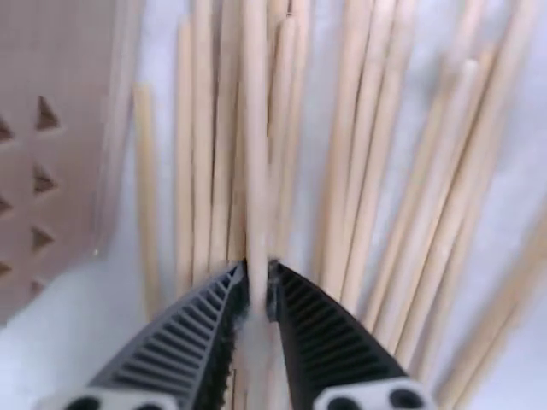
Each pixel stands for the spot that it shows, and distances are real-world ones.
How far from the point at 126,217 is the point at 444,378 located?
13.1 centimetres

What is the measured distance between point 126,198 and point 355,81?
8.3cm

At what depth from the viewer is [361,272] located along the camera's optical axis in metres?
0.13

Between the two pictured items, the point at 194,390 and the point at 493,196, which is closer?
the point at 194,390

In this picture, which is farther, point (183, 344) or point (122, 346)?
point (122, 346)

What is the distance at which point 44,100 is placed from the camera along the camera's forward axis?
90 millimetres

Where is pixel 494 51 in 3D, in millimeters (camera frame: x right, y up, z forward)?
(64, 42, 110)

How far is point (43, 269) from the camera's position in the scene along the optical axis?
10.7 cm

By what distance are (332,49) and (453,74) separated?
3.5 cm

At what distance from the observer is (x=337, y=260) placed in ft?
0.44

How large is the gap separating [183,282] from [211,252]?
1.6cm

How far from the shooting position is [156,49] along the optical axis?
119 mm

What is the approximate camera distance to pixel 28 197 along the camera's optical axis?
0.09 m

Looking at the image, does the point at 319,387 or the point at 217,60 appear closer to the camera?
the point at 319,387

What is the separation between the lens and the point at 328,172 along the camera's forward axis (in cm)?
12.7

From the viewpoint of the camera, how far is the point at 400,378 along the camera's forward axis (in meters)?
0.08

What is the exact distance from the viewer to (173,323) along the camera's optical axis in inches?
3.96

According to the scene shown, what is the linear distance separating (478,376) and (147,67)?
15.7 centimetres

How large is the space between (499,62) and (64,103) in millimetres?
117

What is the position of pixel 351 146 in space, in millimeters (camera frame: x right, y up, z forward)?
(27, 17, 123)

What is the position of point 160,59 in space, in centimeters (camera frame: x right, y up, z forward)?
(-3.2, 4.4, 12.0)
